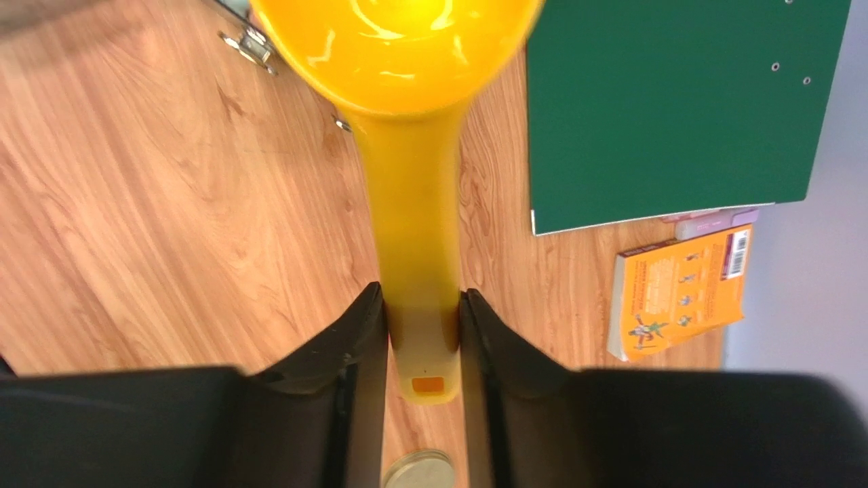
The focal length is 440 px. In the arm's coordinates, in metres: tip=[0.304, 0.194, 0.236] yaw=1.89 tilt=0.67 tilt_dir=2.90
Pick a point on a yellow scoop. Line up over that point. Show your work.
Yellow scoop: pixel (399, 58)
Spot straight below the gripper: (320, 181)
Gap right in the image ≈ -0.022 m (measured in the arm's xy plane; from this camera angle, the point appears right of the landing spot)
Gap up in the image ≈ 0.070 m
Image right, in the arm's axes = (cos(yaw), sin(yaw)) = (cos(1.89), sin(1.89)) = (-0.314, 0.949)
Image up, in the arm's axes = (-sin(yaw), cos(yaw)) = (-0.949, -0.314)
Move = gap right × image right + gap up × image up = -0.022 × (-0.314, 0.949) + 0.070 × (-0.949, -0.314) = (-0.060, -0.043) m
Target = tip + move = (0.304, 0.194) + (-0.060, -0.043) = (0.244, 0.151) m
Length of the move = √((-0.060)² + (-0.043)²) = 0.074 m
Lined up before moving (within 0.02 m)? 0.074 ≥ 0.02, so no
